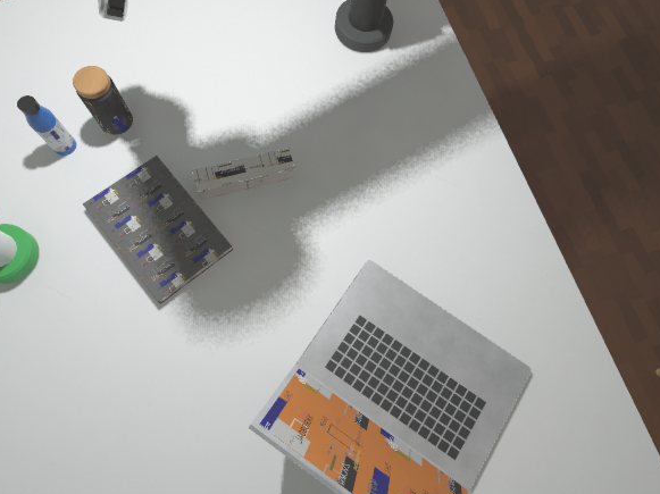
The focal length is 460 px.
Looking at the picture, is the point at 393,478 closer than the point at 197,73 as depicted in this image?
Yes

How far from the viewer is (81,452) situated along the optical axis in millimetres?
724

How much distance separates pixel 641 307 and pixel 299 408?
1.540 meters

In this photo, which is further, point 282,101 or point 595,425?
point 282,101

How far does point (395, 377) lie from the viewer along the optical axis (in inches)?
31.18

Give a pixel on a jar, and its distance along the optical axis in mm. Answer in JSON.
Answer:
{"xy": [102, 99], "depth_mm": 793}

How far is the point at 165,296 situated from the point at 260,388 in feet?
0.763

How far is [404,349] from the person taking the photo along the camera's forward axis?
0.807 meters

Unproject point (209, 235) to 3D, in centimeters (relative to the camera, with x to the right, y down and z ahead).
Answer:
(-22.0, -2.1, 83.0)

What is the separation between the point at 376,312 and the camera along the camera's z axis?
2.701 feet

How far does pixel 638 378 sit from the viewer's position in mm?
1591

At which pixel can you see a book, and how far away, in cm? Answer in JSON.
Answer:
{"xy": [158, 228], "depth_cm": 82.6}

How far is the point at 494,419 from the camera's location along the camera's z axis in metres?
0.786

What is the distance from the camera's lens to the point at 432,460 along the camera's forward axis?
75.7 centimetres

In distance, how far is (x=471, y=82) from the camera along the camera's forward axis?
1008 mm

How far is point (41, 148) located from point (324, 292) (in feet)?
2.015

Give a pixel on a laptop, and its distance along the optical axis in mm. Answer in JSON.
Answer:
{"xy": [394, 404], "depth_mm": 778}

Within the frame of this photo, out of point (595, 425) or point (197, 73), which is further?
point (197, 73)

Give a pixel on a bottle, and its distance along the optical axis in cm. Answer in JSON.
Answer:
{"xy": [47, 126], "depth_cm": 78.8}

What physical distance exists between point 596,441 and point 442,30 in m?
0.889

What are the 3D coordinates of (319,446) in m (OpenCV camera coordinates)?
(-0.014, 0.270, 0.613)
